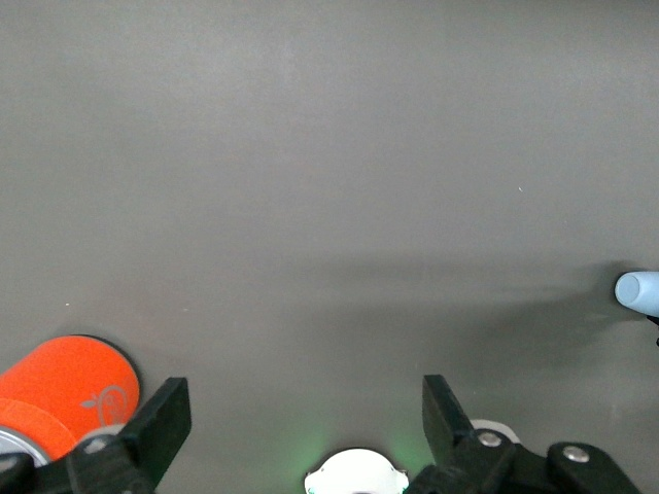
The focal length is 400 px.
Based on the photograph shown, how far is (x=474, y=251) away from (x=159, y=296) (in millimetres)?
497

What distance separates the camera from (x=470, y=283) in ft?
2.07

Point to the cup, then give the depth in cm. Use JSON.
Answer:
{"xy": [638, 291], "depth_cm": 59.4}

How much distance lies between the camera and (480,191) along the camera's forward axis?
23.46 inches

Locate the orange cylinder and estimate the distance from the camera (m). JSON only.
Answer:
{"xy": [62, 386], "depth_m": 0.524}

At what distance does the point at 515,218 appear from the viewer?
1.995ft

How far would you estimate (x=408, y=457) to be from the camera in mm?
714

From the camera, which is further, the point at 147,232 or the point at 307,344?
the point at 307,344

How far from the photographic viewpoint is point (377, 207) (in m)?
0.60

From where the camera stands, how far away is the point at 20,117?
0.55 m

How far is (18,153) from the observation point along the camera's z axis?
56.2 cm

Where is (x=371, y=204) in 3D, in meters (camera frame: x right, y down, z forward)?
(0.057, -0.070, 0.595)

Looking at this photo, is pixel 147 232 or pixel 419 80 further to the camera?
pixel 147 232

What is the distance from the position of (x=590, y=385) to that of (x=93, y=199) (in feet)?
2.83

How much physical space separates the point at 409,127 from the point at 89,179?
468mm

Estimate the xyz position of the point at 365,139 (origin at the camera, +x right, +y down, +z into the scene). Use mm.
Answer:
(46, -161, 571)

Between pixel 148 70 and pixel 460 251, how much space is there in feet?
1.70

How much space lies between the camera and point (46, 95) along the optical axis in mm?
544
